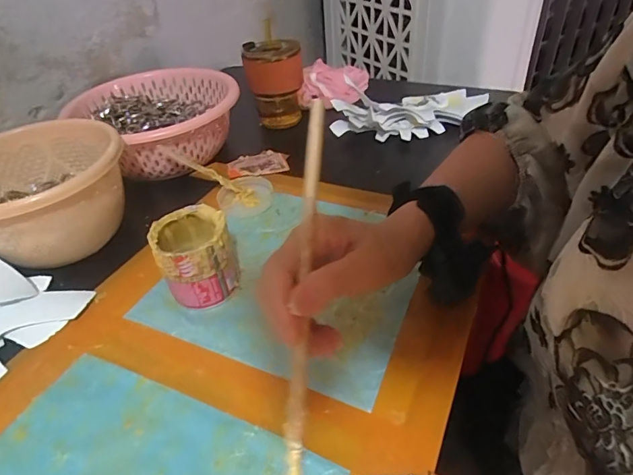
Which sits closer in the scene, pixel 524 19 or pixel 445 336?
pixel 445 336

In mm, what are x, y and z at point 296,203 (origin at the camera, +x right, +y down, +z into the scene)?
(-24, -40, 507)

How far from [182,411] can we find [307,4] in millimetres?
1048

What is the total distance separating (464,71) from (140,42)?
22.43 inches

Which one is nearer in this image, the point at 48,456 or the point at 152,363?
the point at 48,456

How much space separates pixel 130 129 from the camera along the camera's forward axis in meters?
0.590

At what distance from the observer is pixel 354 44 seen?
1000mm

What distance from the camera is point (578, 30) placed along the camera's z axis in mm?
870

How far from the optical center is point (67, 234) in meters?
0.419

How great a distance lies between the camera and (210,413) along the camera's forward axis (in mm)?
314

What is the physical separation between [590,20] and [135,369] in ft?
3.386

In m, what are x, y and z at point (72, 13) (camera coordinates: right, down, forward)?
(-0.327, -0.299, 0.575)

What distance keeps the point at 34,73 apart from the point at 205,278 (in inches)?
16.17

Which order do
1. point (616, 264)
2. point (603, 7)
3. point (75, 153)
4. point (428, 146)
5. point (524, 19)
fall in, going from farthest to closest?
point (603, 7), point (524, 19), point (428, 146), point (75, 153), point (616, 264)

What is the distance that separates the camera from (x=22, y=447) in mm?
307

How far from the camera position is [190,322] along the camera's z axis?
0.384 meters

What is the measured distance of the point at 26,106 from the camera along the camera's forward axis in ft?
1.831

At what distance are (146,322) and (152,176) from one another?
23.1cm

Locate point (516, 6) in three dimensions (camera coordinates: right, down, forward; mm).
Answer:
(340, -392, 731)

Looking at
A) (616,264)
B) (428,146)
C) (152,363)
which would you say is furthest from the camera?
(428,146)

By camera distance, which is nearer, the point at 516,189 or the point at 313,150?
the point at 313,150

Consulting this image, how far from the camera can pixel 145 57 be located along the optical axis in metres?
0.713

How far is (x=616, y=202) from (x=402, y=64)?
0.733 metres
